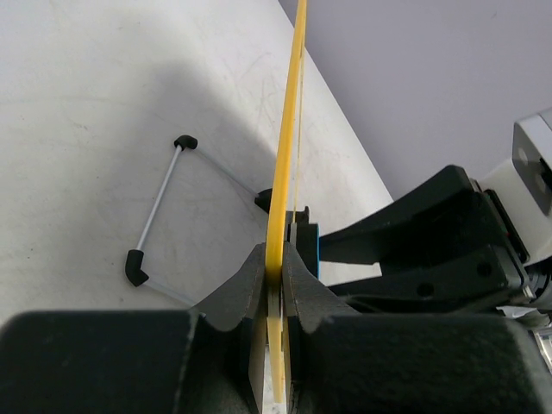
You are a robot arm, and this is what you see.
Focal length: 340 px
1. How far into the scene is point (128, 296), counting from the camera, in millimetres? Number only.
234
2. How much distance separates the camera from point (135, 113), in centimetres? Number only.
30.3
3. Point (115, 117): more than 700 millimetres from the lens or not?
No.
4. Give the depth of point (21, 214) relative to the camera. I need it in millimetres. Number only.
204
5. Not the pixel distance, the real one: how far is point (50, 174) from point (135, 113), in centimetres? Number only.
10.4
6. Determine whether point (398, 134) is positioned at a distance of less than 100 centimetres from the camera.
Yes.
